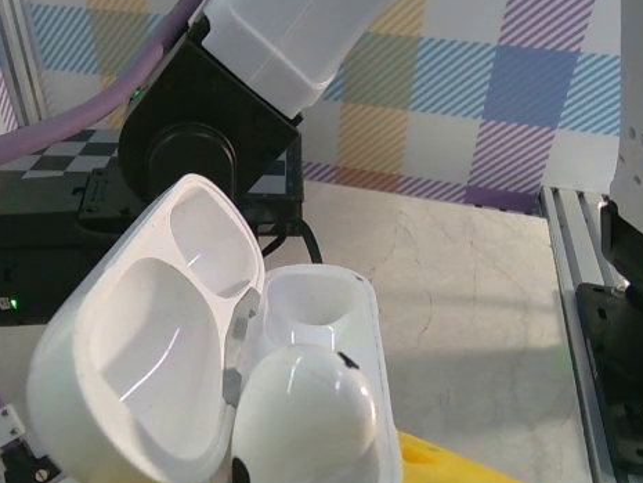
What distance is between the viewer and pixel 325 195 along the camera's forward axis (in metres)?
0.647

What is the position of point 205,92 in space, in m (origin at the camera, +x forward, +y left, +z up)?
(0.202, 0.043, 0.056)

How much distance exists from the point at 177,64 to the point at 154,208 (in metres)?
0.134

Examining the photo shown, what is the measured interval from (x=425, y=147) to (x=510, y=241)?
0.188 meters

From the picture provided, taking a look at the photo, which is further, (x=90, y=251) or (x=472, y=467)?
(x=90, y=251)

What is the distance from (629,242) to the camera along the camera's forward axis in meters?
0.361

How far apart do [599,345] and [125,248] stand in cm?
45.4

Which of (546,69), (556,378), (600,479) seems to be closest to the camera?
(600,479)

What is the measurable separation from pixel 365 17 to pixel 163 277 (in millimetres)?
170

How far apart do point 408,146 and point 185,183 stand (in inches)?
25.62

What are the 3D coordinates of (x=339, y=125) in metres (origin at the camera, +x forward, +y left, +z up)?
(0.719, -0.023, 0.152)

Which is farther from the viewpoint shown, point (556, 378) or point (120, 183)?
point (556, 378)

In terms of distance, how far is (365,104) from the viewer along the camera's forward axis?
69.8cm

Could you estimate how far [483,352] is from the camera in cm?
43.7

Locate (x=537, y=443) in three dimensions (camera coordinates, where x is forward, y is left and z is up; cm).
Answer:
(36.5, -14.5, -13.6)

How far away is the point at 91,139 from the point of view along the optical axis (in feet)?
2.148

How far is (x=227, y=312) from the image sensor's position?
7.3 cm

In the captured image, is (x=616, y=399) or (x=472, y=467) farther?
(x=616, y=399)

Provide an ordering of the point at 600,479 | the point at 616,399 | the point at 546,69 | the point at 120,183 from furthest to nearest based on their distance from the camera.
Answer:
the point at 546,69
the point at 616,399
the point at 600,479
the point at 120,183

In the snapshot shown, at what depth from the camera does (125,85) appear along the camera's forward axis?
0.627 ft

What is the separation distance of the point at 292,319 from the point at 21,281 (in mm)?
197

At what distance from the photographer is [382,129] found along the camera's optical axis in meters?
0.709

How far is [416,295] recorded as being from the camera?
1.624 feet
